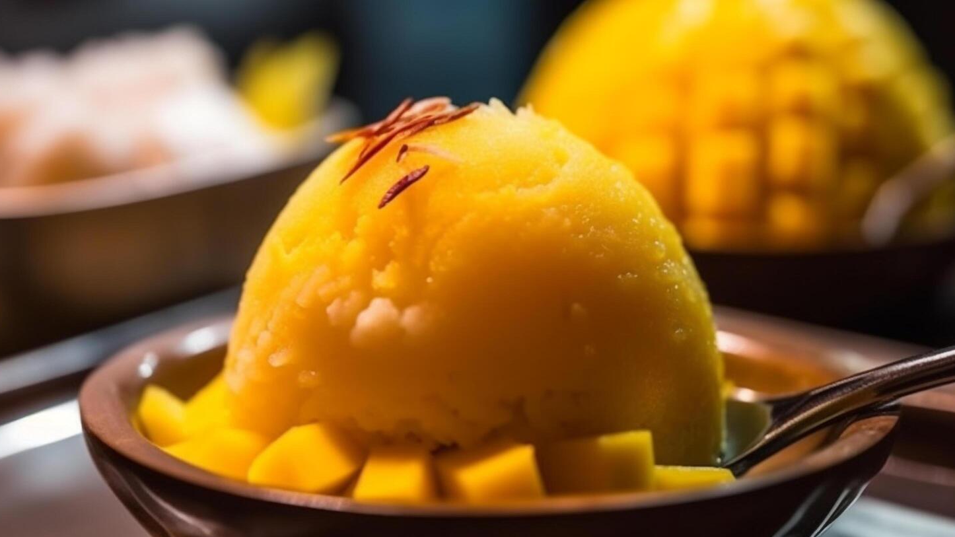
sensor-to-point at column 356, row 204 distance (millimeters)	341
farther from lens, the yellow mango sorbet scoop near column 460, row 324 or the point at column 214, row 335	point at column 214, row 335
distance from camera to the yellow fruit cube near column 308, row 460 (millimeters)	316
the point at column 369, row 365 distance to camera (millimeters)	324
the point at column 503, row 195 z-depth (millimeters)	331
